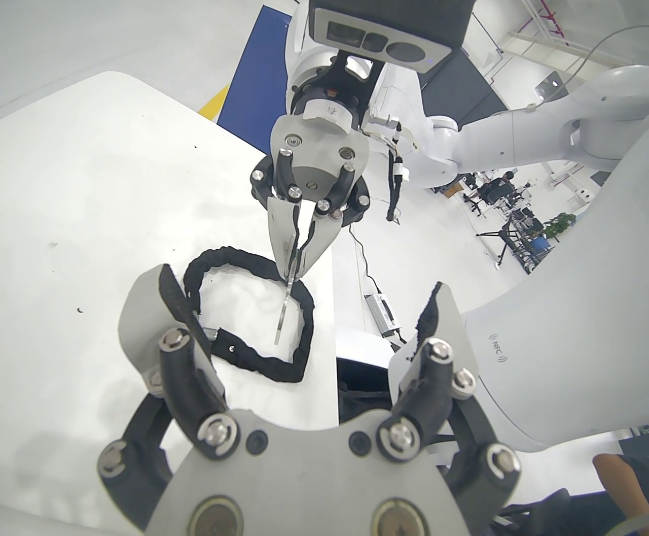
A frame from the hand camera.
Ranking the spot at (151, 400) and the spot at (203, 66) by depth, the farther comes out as the spot at (203, 66).
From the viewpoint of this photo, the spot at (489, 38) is 5.1 m away.
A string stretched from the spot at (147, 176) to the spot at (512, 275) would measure 5.2 m.
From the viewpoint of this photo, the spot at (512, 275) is 4.0 m away.
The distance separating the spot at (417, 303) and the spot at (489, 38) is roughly 7.4 m.
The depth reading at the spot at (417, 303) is 1.9 m.
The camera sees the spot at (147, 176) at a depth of 0.4 m.
